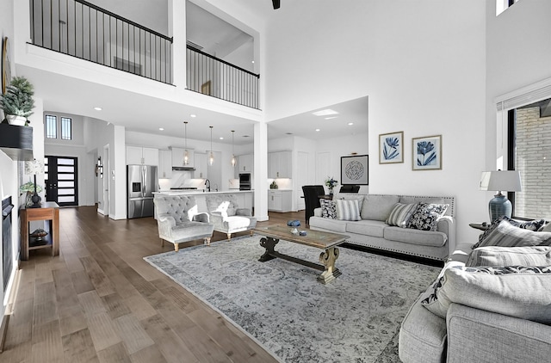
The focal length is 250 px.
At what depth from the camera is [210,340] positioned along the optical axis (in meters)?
1.84

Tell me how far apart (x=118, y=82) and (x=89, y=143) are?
8.17 meters

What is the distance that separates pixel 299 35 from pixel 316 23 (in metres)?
0.52

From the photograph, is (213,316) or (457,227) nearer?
(213,316)

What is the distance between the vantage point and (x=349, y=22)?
5.26 meters

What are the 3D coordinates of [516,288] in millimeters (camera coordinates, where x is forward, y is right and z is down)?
(1009, 989, 439)

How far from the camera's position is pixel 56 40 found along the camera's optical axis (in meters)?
7.00

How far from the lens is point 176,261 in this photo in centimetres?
358

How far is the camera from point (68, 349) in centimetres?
174

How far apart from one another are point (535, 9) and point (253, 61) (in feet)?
20.5

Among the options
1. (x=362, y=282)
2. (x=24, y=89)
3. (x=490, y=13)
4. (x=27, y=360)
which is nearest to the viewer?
(x=27, y=360)

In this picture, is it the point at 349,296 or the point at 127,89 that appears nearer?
the point at 349,296

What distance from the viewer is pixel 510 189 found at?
109 inches

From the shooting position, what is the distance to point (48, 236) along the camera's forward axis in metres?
4.28

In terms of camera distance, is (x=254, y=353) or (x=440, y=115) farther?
(x=440, y=115)

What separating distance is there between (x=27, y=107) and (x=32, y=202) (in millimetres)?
2817

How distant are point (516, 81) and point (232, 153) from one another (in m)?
9.07

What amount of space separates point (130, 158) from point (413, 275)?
8077 millimetres

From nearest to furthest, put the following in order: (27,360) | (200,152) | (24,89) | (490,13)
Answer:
1. (27,360)
2. (24,89)
3. (490,13)
4. (200,152)

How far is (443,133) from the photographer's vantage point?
4.20m

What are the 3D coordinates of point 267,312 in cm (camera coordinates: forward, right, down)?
(219, -7, 117)

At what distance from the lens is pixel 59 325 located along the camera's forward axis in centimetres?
203

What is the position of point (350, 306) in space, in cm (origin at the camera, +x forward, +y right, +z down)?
(228, 70, 116)
